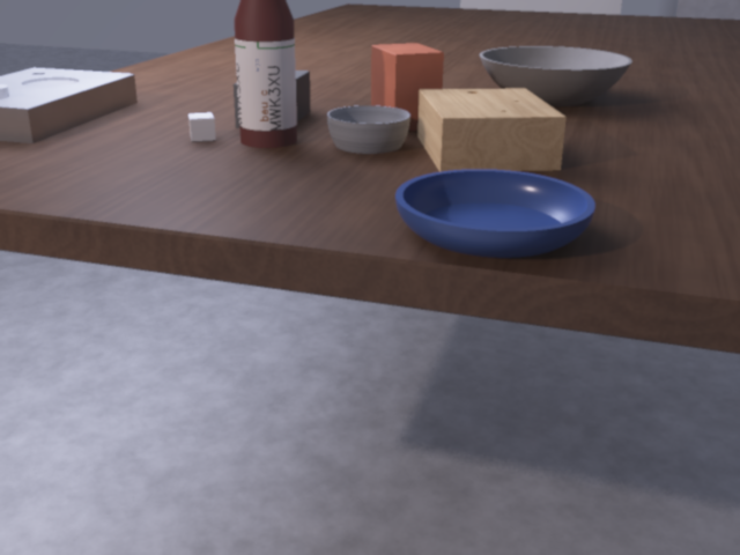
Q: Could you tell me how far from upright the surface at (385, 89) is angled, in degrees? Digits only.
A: 0
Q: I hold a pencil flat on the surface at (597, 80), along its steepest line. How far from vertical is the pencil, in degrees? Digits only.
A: 31
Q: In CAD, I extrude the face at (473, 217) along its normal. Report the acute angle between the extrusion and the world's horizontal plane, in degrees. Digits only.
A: 90
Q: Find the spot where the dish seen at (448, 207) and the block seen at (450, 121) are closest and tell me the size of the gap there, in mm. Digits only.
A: 64
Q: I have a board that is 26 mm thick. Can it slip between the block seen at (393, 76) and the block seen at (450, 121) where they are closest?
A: Nope.
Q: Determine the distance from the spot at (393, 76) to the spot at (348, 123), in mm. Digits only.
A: 87
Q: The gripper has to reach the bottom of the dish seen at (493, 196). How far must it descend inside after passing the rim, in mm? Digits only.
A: 19
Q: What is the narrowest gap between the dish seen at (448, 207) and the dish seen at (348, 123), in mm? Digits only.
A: 122
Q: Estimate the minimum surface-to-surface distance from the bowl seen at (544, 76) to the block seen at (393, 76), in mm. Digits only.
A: 95
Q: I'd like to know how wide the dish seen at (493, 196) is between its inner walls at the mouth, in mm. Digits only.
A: 111
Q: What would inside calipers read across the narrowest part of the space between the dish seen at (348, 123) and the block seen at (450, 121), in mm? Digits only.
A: 12
